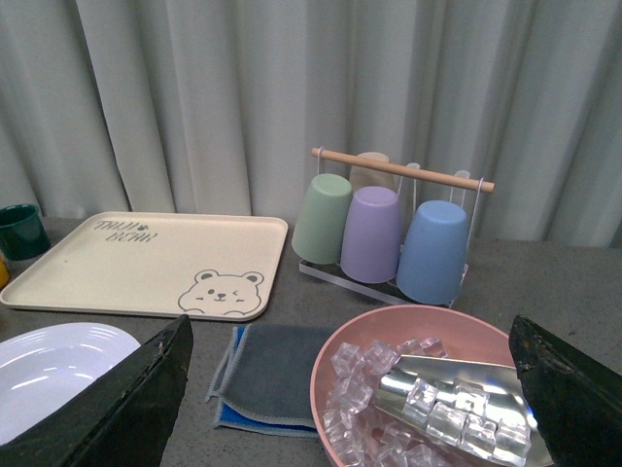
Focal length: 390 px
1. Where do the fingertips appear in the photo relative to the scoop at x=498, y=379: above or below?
above
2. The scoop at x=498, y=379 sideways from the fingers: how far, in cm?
14.0 centimetres to the right
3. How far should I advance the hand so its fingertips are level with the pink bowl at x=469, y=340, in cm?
19.9 centimetres
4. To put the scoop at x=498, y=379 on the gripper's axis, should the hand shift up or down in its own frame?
down
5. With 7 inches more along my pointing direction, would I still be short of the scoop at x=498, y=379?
no
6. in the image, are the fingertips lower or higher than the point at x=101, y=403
higher
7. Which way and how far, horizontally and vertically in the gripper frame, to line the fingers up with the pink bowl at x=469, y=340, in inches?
5.7 inches to the right / 8.0 inches down
